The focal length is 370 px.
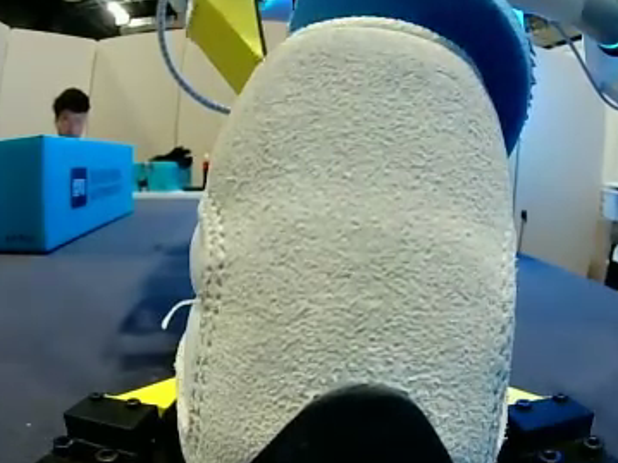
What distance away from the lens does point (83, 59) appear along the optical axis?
2230mm

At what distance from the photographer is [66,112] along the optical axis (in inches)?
56.20

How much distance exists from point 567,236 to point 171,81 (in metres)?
3.142

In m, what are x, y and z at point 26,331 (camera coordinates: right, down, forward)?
(-0.188, 0.064, 0.180)

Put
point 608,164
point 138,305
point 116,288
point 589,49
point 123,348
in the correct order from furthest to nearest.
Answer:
point 608,164 → point 589,49 → point 116,288 → point 138,305 → point 123,348

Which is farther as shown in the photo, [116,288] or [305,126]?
[116,288]

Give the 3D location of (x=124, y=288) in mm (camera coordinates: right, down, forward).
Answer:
(-158, 47, 280)

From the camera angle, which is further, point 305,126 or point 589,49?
point 589,49

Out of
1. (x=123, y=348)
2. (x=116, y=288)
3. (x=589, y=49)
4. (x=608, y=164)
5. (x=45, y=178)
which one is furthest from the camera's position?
(x=608, y=164)

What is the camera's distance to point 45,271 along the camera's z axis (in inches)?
11.73

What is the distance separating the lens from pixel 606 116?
2064mm

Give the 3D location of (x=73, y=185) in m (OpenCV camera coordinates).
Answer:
(-0.326, -0.065, 0.424)

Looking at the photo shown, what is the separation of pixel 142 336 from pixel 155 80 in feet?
8.674

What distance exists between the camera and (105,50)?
2.316m

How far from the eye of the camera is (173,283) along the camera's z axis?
30.3cm

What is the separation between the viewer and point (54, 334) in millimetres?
184

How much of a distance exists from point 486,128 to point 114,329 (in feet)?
0.752

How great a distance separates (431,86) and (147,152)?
2704mm

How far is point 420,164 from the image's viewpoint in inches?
2.30

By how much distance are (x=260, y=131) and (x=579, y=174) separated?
2.949m

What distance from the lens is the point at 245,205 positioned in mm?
61

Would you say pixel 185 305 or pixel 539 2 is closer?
pixel 185 305

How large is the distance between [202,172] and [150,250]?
6.033 feet
